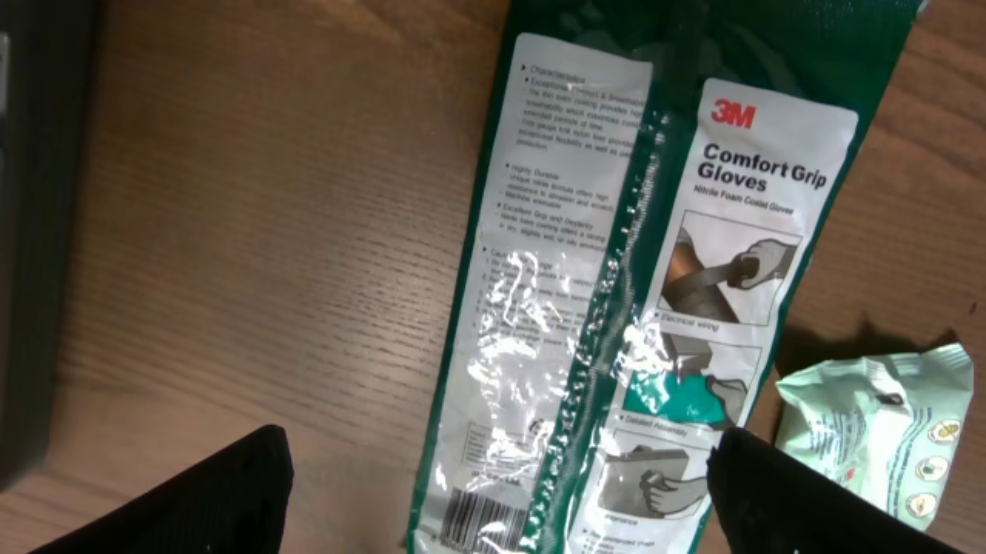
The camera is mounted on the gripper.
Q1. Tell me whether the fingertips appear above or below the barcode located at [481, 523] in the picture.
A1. above

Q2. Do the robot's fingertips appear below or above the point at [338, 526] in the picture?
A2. above

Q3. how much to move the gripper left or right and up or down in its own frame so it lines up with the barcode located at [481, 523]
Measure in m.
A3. left 0.006 metres, down 0.130 metres

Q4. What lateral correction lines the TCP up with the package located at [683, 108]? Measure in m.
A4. right 0.067 metres

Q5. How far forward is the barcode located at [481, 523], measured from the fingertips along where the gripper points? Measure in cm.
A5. 8.5 centimetres

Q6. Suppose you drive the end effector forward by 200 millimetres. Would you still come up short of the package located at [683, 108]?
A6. no

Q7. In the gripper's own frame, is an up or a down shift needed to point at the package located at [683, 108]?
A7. up

